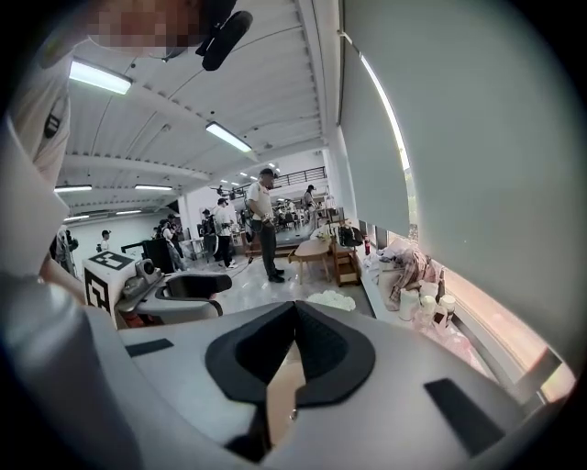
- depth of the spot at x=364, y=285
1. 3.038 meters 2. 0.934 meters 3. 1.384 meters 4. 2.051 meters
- 3
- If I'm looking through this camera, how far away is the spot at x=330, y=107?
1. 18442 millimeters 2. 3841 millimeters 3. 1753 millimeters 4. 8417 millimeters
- 3
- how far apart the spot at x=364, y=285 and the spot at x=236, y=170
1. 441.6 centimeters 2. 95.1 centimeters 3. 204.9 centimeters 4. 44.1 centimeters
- 1
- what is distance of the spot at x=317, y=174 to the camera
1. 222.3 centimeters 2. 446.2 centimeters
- 2
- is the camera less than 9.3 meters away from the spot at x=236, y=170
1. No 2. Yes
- 2
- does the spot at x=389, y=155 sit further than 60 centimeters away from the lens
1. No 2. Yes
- 2
